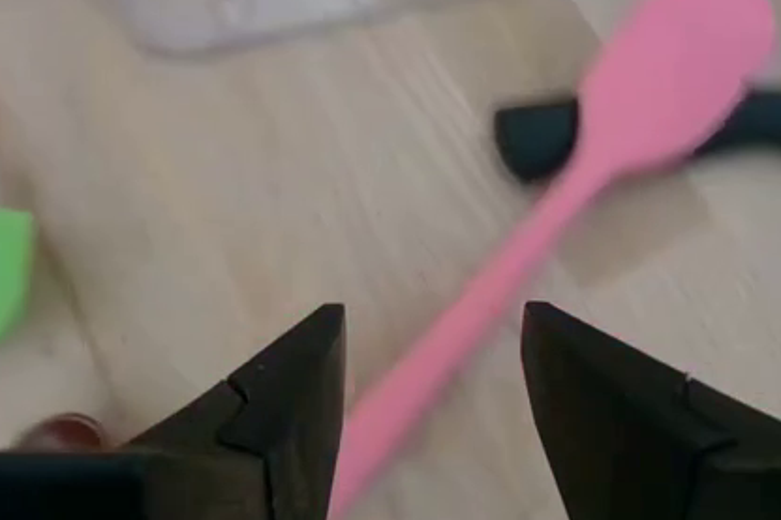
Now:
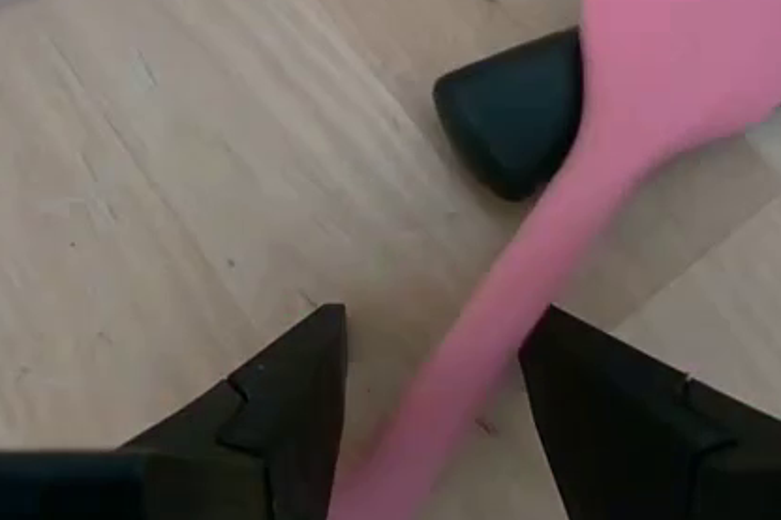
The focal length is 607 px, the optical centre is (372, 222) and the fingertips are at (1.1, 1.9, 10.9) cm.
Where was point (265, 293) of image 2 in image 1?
[397, 236]
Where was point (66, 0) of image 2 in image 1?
[303, 50]
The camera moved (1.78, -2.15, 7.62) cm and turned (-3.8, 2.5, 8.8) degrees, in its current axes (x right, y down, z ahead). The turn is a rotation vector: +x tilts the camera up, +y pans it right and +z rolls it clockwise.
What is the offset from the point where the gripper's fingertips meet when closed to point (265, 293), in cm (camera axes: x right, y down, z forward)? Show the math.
Same point in image 1: (397, 236)
Lens distortion: small
With the camera's turn undone = (397, 236) rotated by (3.8, -2.5, -8.8) degrees = (369, 194)
Parallax in x = 369 - 265 = 104 px
Pixels from centre = 369 - 372 = -3 px
Depth = (focal length * move right - pixels from centre * move ahead) / parallax = (607 * 1.78 - (-3) * 7.62) / 104 = (1080.46 - (-22.86)) / 104 = 1103.32 / 104 = 10.6 cm
Right of the camera = (x - centre x) * depth / focal length = (265 - 372) * 10.6 / 607 = -1.9 cm
Down from the camera = (y - centre y) * depth / focal length = (293 - 222) * 10.6 / 607 = 1.2 cm
From the fingertips = (right, down, depth) - fingertips = (-1.9, 1.2, 10.6) - (1.1, 1.9, 10.9) = (-3.0, -0.7, -0.3) cm
Is that point where the fingertips would close? maybe
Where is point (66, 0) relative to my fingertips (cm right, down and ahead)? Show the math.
Same point in image 1: (303, 50)
Lens distortion: small
With the camera's turn undone = (303, 50) rotated by (3.8, -2.5, -8.8) degrees = (245, 20)
Parallax in x = 245 - 66 = 179 px
Pixels from centre = 245 - 372 = -127 px
Depth = (focal length * move right - pixels from centre * move ahead) / parallax = (607 * 1.78 - (-127) * 7.62) / 179 = (1080.46 - (-967.74)) / 179 = 2048.2 / 179 = 11.4 cm
Right of the camera = (x - centre x) * depth / focal length = (66 - 372) * 11.4 / 607 = -5.7 cm
Down from the camera = (y - centre y) * depth / focal length = (0 - 222) * 11.4 / 607 = -4.2 cm
From the fingertips = (right, down, depth) - fingertips = (-5.7, -4.2, 11.4) - (1.1, 1.9, 10.9) = (-6.8, -6.1, 0.5) cm
Is that point where the fingertips would close? no
